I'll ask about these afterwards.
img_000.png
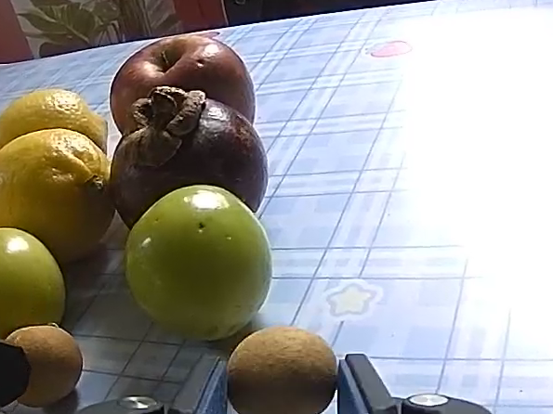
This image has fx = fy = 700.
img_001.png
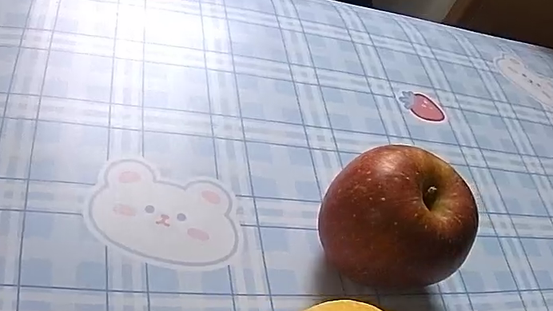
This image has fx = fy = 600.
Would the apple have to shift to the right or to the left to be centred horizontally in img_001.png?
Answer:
left
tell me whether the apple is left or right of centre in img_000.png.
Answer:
left
